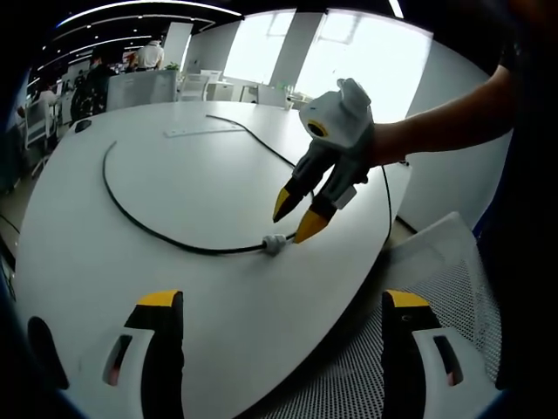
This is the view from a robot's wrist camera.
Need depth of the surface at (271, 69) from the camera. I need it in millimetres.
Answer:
roughly 3009 millimetres
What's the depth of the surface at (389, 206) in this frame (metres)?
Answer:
roughly 0.474 metres
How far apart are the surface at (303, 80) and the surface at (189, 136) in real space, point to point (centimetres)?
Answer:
roughly 315.5 centimetres
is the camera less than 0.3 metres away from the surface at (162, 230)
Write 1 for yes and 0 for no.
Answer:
1
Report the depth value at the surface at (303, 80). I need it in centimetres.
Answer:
roughly 269.8 centimetres
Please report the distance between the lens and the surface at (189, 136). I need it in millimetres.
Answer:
roughly 463 millimetres
